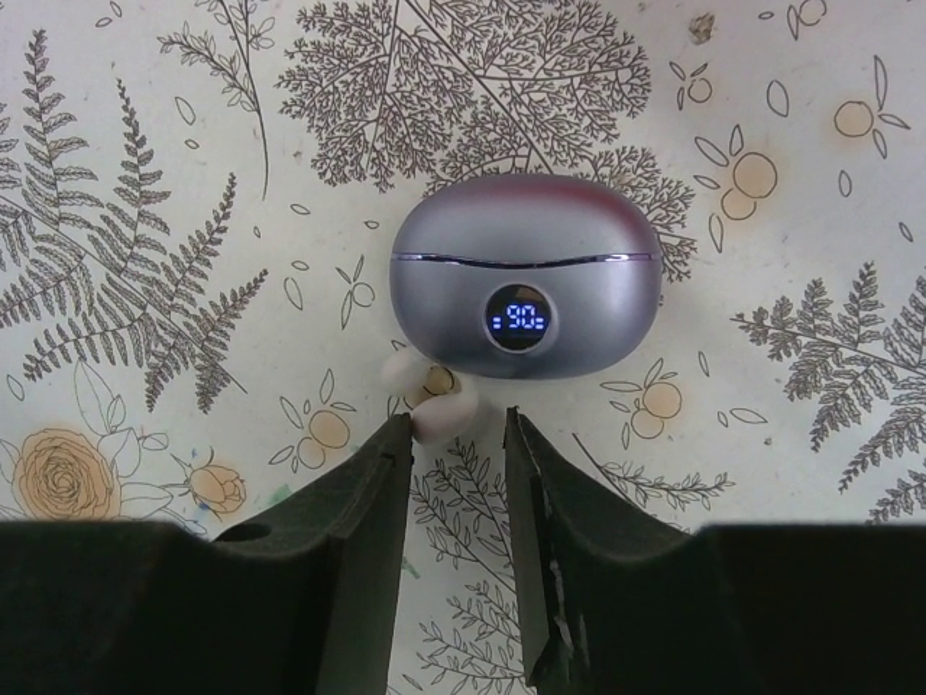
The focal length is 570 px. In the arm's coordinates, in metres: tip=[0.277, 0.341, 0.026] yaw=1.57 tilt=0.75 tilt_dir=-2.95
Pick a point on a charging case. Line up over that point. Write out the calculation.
Charging case: pixel (525, 275)
Where the gripper would land: (465, 416)
Offset right in the image ~ 0.018 m
Offset up in the image ~ 0.039 m
Image right, in the arm's axes = (cos(yaw), sin(yaw)) = (cos(1.57), sin(1.57)) = (0.001, 1.000)
Image up, in the arm's axes = (-sin(yaw), cos(yaw)) = (-1.000, 0.001)
Move = offset right * image right + offset up * image up = 0.018 * (0.001, 1.000) + 0.039 * (-1.000, 0.001) = (-0.039, 0.018) m
New position = tip + move = (0.277, 0.341) + (-0.039, 0.018) = (0.238, 0.359) m
Distance to move = sqrt((-0.039)**2 + 0.018**2) = 0.043 m
Already lined up (within 0.02 m)? 0.043 >= 0.02, so no
